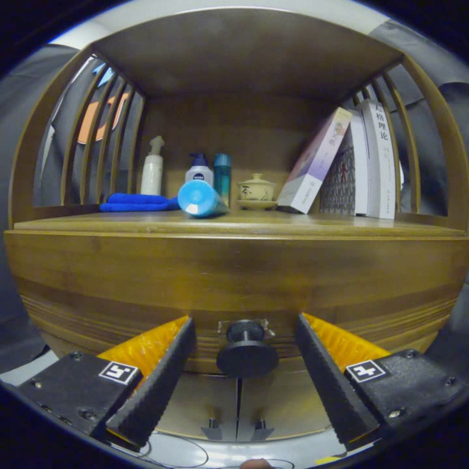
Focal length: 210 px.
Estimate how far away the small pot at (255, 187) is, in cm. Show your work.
Actual size ≈ 7.1 cm
Edge pixels: (238, 186), (274, 186)
Size in the image = 274 − 238 = 36 px
Depth = focal length × actual size / size in the image = 210 × 7.1 / 36 = 41.4 cm
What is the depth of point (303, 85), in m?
0.357
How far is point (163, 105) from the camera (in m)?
0.411
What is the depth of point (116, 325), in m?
0.137
